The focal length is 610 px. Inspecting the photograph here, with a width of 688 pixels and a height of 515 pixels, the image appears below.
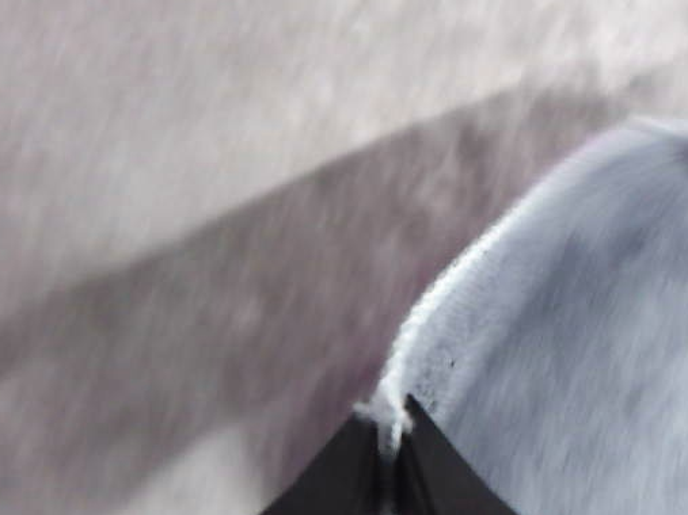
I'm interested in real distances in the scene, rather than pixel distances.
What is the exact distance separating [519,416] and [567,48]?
129 mm

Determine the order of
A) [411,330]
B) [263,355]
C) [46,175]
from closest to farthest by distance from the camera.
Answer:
[46,175]
[263,355]
[411,330]

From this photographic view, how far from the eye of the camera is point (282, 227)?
0.145m

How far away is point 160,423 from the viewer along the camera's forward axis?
0.419 ft

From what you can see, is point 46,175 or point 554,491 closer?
point 46,175

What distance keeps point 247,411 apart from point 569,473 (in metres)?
0.127

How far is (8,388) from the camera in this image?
0.113m

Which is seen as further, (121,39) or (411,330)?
(411,330)

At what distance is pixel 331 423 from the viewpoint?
151mm

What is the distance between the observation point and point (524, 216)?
0.197 m

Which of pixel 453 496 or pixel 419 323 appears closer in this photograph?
pixel 453 496

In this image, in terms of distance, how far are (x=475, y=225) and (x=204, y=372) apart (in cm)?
9.2

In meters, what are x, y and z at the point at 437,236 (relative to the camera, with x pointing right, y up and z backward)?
(0.027, 0.006, -0.174)

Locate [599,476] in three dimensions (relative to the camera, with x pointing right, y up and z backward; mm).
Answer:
(92, -79, -216)

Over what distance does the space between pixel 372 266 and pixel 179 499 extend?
0.070 metres

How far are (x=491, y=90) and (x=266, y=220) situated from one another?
0.090 m

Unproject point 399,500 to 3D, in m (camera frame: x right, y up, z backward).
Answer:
(0.009, -0.041, -0.103)

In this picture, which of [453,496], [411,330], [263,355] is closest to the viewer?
[453,496]

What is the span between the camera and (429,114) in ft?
0.572

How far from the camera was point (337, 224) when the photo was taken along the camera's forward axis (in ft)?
0.506

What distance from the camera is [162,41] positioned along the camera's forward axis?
132 millimetres

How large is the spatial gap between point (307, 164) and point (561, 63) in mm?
114

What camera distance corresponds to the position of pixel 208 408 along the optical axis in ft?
0.437
